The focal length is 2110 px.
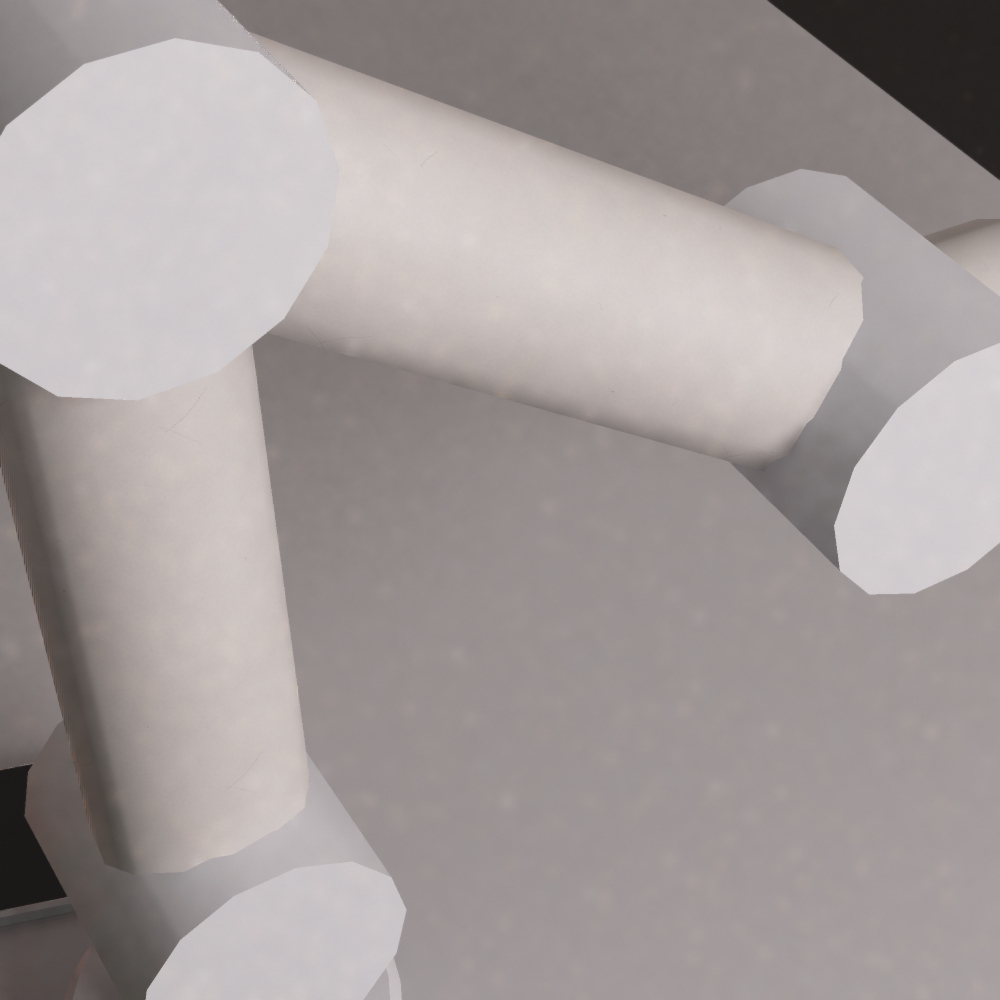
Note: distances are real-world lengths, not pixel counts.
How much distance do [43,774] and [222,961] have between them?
9.1 cm

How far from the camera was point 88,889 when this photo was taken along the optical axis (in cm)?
64.0

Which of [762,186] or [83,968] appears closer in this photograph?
[762,186]

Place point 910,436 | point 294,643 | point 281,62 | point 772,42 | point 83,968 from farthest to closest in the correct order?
point 772,42, point 294,643, point 83,968, point 910,436, point 281,62

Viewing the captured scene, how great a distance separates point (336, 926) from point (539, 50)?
0.742 meters

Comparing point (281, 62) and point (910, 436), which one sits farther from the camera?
point (910, 436)

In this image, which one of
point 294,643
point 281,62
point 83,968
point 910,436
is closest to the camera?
point 281,62

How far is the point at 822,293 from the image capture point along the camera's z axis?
0.573m

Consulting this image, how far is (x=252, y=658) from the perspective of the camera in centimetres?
57.4

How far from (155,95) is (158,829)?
249 mm

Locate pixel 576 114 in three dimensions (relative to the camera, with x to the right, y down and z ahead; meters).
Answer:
(0.044, -0.221, 1.208)

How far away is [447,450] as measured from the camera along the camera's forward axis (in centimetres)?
98.7

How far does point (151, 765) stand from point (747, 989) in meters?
0.278

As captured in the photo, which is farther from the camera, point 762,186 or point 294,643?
point 294,643

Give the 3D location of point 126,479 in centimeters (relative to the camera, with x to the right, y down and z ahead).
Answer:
(-9.1, -0.5, 51.3)

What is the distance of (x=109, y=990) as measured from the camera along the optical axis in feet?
2.366

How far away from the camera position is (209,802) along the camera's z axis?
0.599m

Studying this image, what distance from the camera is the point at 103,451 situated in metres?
0.506

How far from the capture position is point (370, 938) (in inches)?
25.72

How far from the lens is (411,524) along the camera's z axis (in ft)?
3.113

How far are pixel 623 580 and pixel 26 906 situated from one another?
293 mm

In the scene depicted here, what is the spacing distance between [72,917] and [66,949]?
0.57 inches

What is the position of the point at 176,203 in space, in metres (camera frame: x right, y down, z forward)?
(-0.069, -0.064, 0.452)
